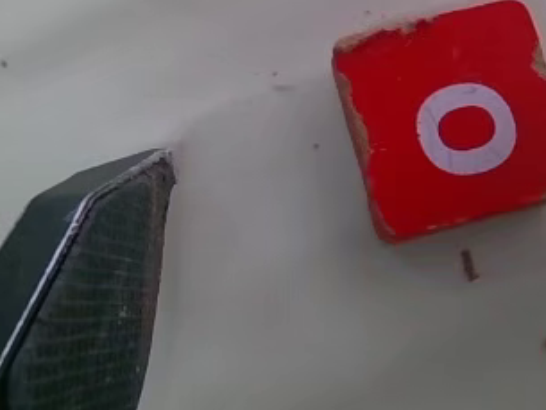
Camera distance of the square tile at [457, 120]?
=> approximately 9 cm
